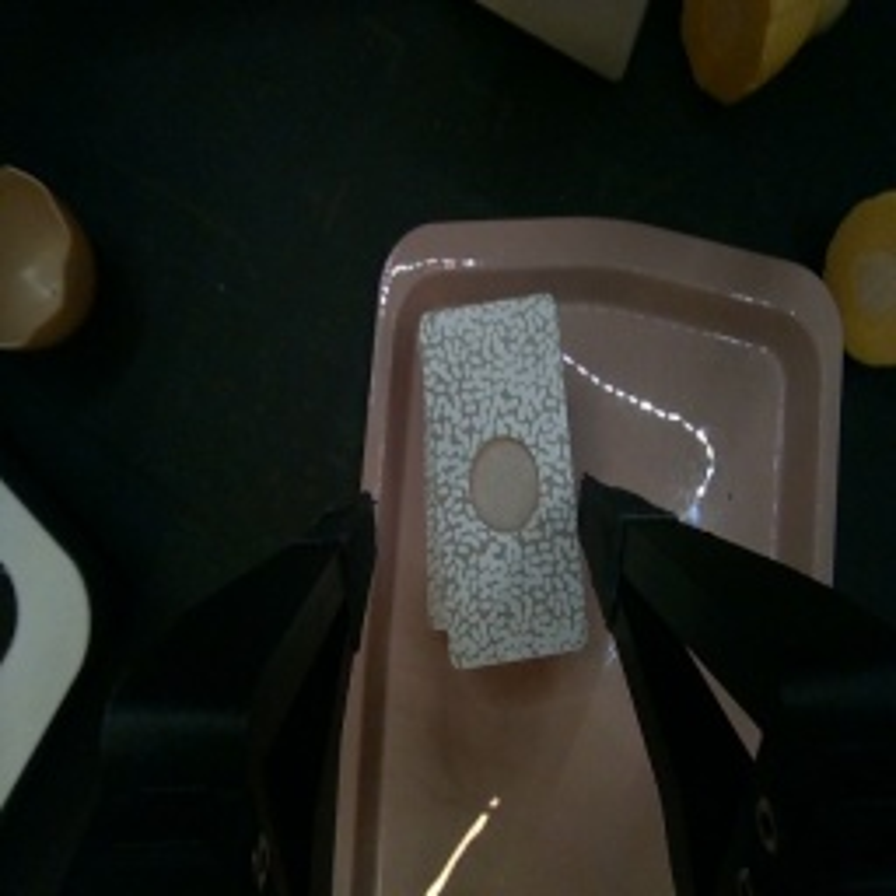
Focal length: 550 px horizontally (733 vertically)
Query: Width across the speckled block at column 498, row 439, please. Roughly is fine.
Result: ~41 mm.
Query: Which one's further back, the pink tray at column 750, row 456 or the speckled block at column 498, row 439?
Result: The pink tray.
